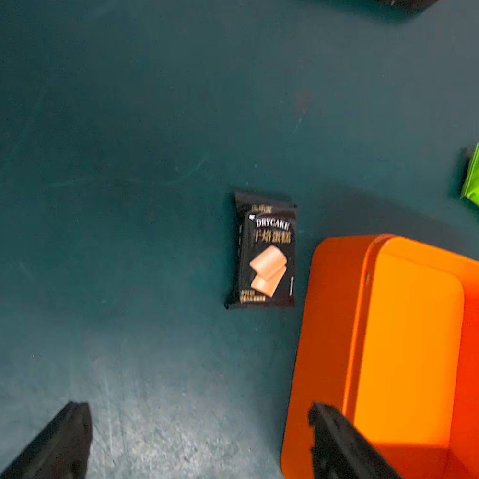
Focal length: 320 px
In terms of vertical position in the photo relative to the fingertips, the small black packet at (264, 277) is further up.
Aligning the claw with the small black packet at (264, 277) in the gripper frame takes 43 mm right and 32 mm down.
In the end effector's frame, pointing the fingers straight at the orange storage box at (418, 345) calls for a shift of 191 mm right and 115 mm down.
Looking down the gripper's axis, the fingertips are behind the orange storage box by 153 mm.
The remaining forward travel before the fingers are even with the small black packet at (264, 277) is 126 mm.
